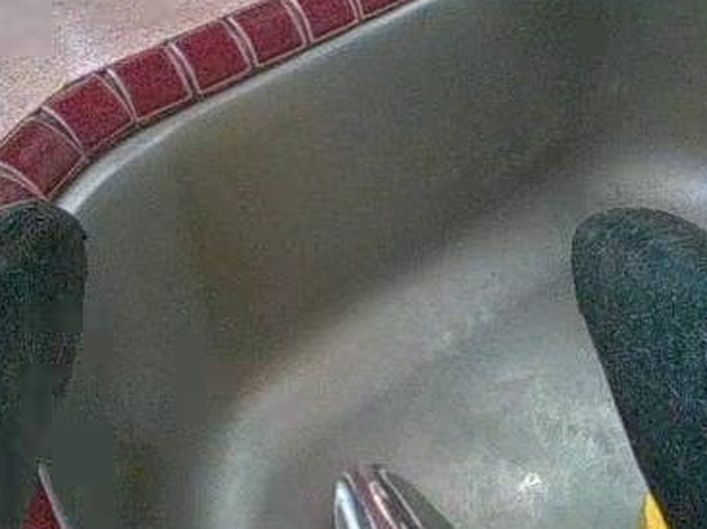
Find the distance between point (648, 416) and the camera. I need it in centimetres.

8.8 cm from the camera.

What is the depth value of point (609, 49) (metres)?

The depth is 0.312 m.

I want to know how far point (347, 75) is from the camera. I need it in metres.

0.246 m or so.

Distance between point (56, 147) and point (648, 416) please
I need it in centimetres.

My estimate is 16.1 cm.

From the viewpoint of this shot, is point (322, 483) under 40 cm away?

yes

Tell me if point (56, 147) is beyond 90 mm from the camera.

yes

